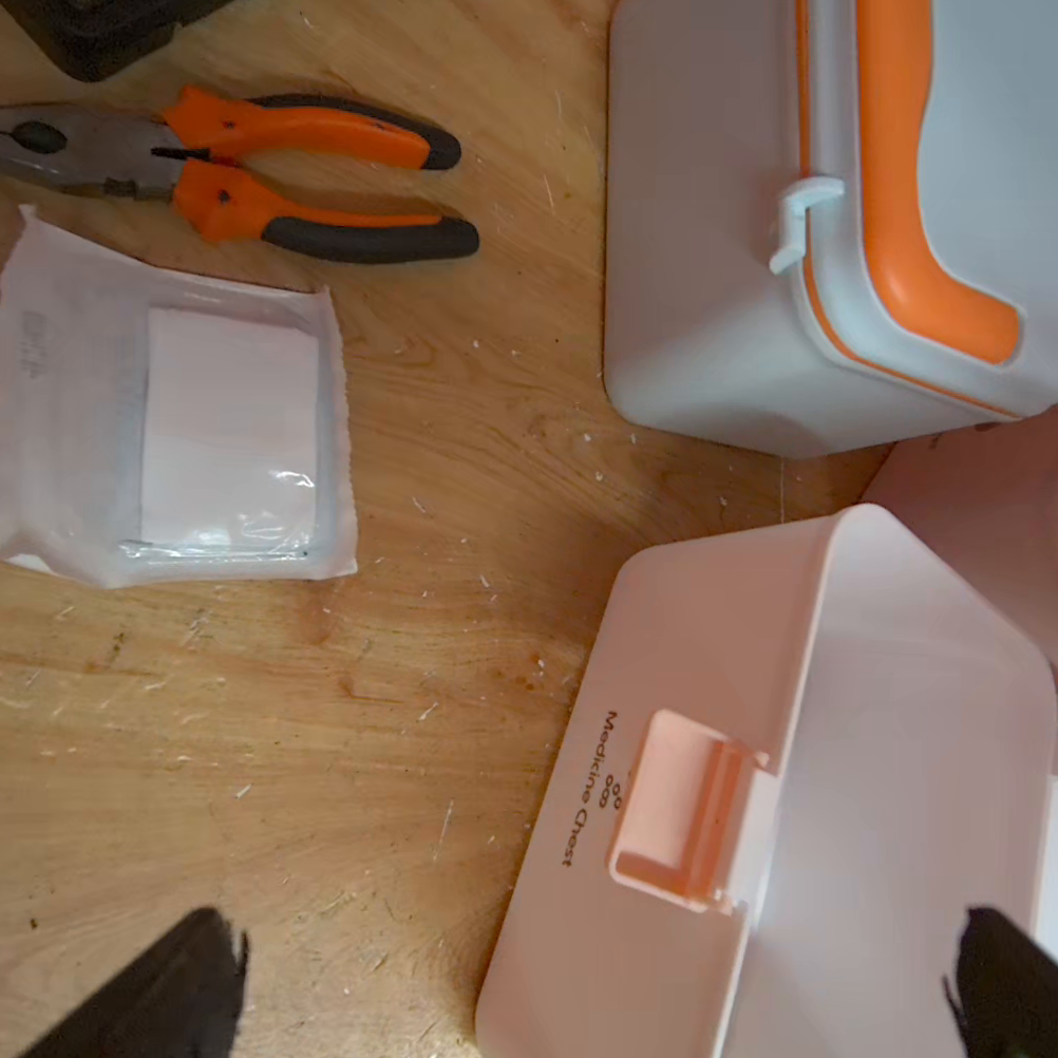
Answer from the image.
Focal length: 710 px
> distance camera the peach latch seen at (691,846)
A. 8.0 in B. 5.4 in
A. 8.0 in
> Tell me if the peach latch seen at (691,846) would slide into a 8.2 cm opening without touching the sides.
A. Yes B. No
A. Yes
